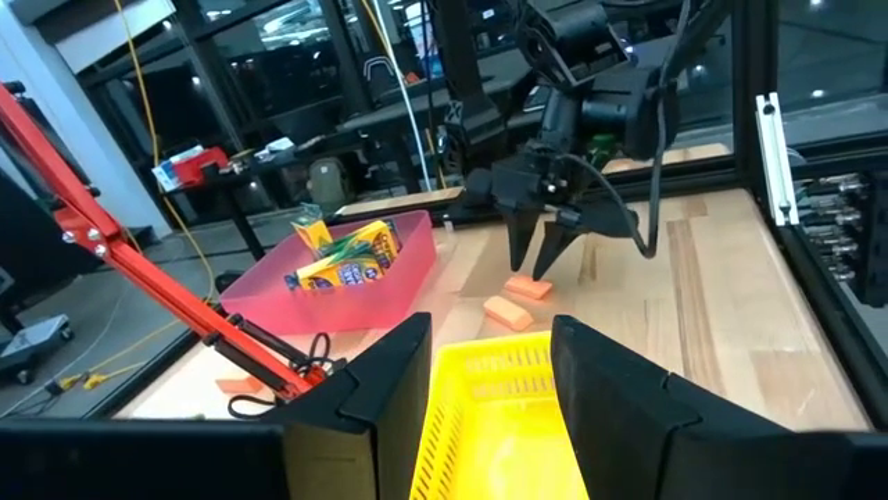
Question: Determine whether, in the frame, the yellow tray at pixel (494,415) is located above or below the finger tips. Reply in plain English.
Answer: In the frame, the yellow tray at pixel (494,415) is below the finger tips.

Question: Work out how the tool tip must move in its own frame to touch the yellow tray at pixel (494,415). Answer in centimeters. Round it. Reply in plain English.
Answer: In the end effector's own frame, reaching the yellow tray at pixel (494,415) takes a move of 3 cm to the right, 19 cm down and 20 cm forward.

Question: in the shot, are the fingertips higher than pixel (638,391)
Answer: Yes.

